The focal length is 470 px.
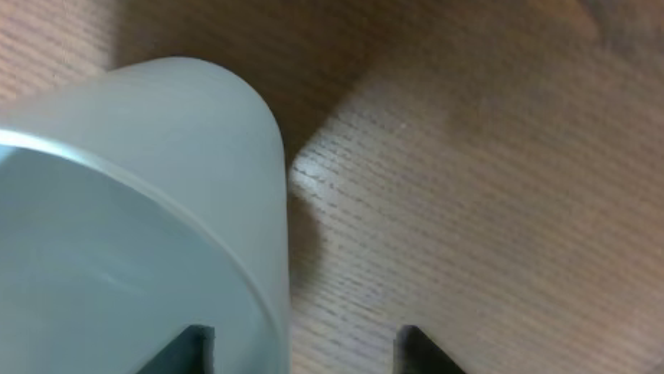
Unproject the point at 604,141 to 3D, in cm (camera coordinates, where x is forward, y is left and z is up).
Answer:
(14.4, -8.0, 1.3)

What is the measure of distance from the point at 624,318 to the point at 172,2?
7.28 inches

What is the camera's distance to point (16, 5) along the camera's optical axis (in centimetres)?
12.7

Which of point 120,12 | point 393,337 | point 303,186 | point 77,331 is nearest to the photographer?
point 77,331

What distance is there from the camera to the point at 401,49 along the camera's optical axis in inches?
5.19

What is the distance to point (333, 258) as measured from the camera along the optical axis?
0.544ft

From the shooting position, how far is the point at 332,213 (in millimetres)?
157

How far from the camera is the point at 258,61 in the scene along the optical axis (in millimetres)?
134

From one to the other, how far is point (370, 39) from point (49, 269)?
103 millimetres

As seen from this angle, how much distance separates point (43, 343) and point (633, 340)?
19.3cm

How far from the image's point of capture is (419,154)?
0.482 feet

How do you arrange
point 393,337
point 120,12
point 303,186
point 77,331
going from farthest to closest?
point 393,337 → point 303,186 → point 120,12 → point 77,331

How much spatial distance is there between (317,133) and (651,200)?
10.6 cm

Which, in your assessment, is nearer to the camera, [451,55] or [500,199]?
[451,55]

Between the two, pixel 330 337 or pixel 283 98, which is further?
pixel 330 337

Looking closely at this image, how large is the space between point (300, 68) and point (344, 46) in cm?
1.4

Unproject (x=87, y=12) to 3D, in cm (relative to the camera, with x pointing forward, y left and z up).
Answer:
(12.8, 7.0, 5.0)

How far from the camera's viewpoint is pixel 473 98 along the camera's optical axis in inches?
5.44

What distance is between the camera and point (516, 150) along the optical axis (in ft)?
0.477

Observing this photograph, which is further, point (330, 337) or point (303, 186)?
point (330, 337)

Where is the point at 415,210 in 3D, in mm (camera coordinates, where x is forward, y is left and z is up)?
(156, -27, -8)

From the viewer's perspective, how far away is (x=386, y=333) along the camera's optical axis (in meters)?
0.181
